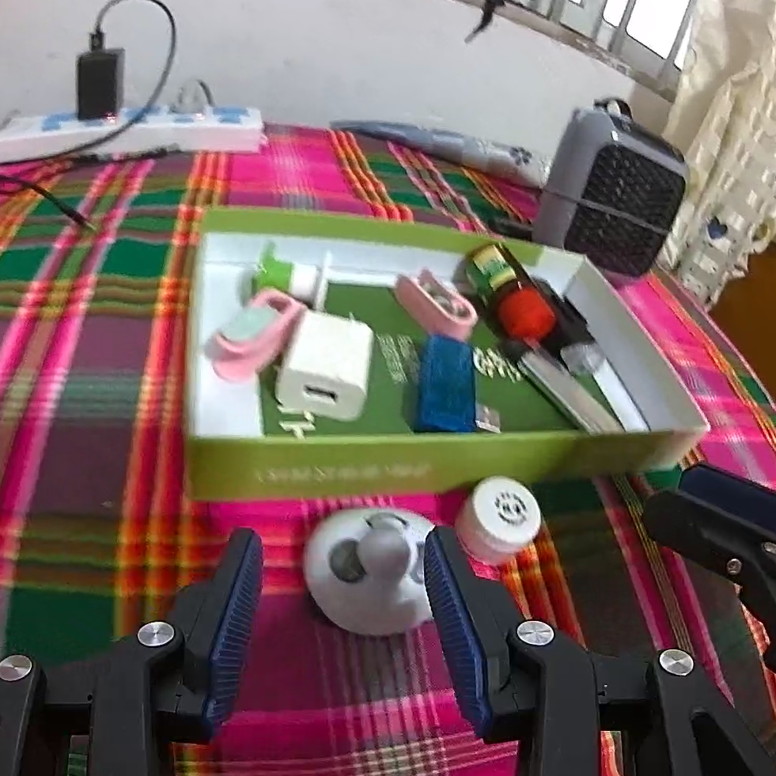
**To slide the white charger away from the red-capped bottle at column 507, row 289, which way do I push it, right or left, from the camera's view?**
Left

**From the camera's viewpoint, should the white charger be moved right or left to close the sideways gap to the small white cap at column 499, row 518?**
Right

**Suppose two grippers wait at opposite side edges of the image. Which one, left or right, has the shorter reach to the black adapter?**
Left

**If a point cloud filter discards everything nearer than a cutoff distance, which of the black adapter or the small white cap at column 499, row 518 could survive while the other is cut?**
The black adapter

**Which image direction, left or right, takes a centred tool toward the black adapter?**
Left

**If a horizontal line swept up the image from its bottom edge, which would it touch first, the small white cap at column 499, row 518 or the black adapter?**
The small white cap

